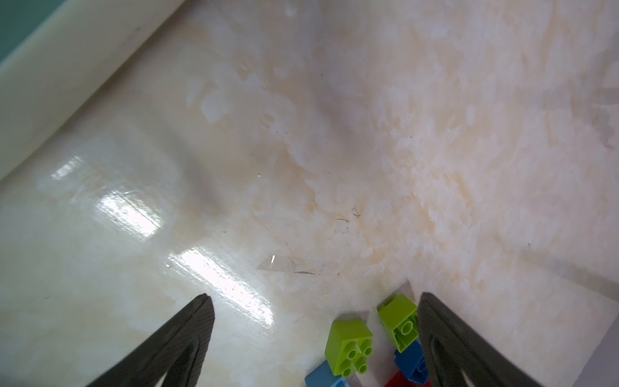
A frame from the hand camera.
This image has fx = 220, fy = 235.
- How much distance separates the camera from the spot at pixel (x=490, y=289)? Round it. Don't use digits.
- twenty-eight centimetres
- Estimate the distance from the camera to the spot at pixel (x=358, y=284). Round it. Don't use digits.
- nineteen centimetres
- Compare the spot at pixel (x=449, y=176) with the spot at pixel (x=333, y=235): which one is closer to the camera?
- the spot at pixel (x=333, y=235)
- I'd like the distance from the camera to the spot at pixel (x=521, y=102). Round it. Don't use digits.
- twenty-two centimetres
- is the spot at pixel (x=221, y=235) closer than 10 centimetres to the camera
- nope
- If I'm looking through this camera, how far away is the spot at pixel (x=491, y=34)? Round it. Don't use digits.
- nineteen centimetres
